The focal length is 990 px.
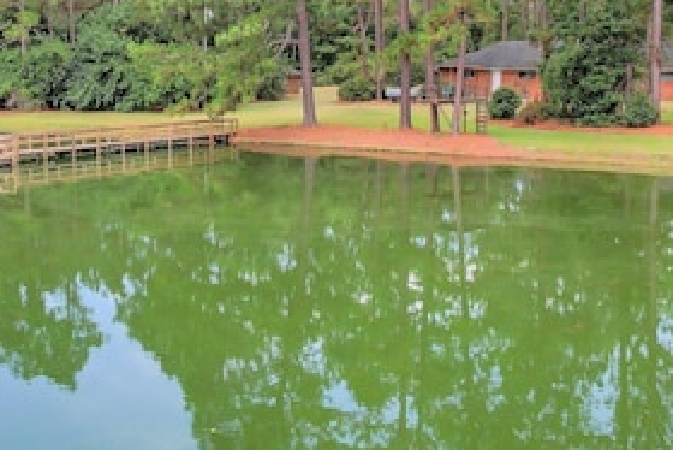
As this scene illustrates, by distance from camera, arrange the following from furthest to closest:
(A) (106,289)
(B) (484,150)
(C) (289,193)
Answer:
1. (B) (484,150)
2. (C) (289,193)
3. (A) (106,289)

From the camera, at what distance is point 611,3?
3632cm

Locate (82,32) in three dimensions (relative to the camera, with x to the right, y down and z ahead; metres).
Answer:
(-12.53, -9.47, 47.93)

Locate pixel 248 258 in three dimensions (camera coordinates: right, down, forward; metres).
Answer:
(-1.64, 0.61, 18.55)

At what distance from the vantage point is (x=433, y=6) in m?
33.5

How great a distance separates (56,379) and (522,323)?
6.51 m

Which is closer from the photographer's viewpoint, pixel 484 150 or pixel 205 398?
pixel 205 398

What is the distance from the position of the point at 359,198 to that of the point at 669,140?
12.5m

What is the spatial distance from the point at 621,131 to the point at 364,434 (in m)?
25.8

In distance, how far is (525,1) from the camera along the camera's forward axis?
2238 inches

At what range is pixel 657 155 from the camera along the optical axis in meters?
29.9

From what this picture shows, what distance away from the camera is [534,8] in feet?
165

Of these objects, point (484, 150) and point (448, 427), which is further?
point (484, 150)

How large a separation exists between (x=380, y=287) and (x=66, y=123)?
93.5ft

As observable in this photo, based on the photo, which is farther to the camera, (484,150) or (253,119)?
(253,119)

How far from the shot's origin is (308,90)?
122 ft

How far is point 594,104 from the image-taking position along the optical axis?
3543cm

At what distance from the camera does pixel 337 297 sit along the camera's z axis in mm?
16037

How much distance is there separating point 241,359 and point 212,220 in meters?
9.44

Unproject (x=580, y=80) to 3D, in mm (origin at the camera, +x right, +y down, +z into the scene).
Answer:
(8665, -5152, 35478)

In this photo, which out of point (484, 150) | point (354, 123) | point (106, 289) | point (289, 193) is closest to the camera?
point (106, 289)

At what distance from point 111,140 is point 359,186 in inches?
407

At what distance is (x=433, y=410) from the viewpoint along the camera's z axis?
1149cm
